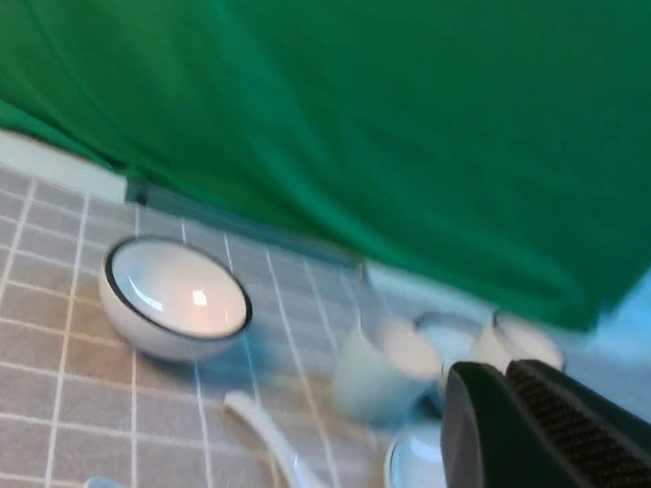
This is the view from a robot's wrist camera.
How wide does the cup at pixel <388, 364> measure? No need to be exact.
0.07 m

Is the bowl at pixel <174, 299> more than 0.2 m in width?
no

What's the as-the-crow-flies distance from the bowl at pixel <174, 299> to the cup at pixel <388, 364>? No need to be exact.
0.17 m

